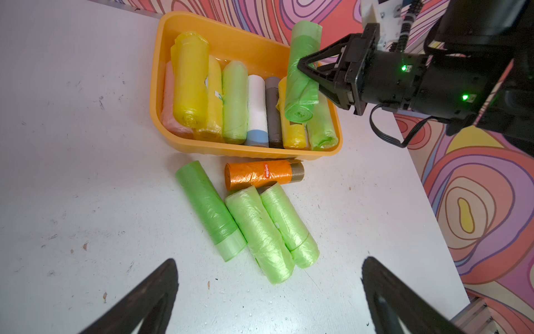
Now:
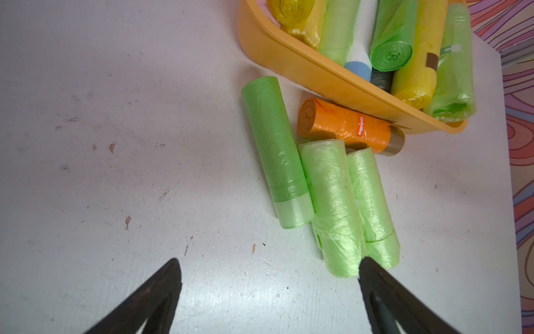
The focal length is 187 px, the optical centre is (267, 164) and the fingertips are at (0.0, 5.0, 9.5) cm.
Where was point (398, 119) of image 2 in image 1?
[294, 157]
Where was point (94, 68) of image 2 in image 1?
[64, 195]
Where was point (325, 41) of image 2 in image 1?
[226, 125]
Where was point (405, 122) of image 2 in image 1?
[300, 157]
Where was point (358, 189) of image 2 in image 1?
[275, 214]
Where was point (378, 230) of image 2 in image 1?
[295, 238]
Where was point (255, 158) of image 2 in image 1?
[197, 217]
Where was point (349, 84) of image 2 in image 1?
[246, 151]
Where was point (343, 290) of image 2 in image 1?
[290, 294]
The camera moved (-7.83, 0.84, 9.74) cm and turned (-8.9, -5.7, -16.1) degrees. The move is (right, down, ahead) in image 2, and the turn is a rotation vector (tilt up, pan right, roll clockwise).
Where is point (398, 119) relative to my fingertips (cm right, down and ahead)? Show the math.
Match in image 1: (294, 157)
Lens distortion: small
Corrected for the turn = (294, 157) rotated by (8.9, 5.7, 16.1) degrees = (319, 138)
Parallax in x = 319 − 398 = -79 px
Pixels from centre = 319 − 267 = 52 px
Depth = (focal length × move right − pixels from centre × move ahead) / parallax = (187 × (-7.83) − 52 × 9.74) / (-79) = (-1464.21 − 506.48) / (-79) = -1970.69 / (-79) = 24.9 cm
Right of the camera ≈ 17.5 cm
Down from the camera ≈ -5.6 cm
From the fingertips = (right, down, depth) − fingertips = (17.5, -5.6, 24.9) − (0.0, 5.0, 9.5) = (17.5, -10.6, 15.4) cm
Between the fingers? no
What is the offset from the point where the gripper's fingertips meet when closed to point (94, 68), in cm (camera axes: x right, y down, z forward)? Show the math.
Match in image 1: (64, 195)
Lens distortion: small, but non-square pixels can throw off triangulation
Depth ≈ 16.6 cm
Right of the camera ≈ -15.4 cm
Down from the camera ≈ -8.0 cm
From the fingertips = (right, down, depth) − fingertips = (-15.4, -8.0, 16.6) − (0.0, 5.0, 9.5) = (-15.4, -13.0, 7.1) cm
Between the fingers? no
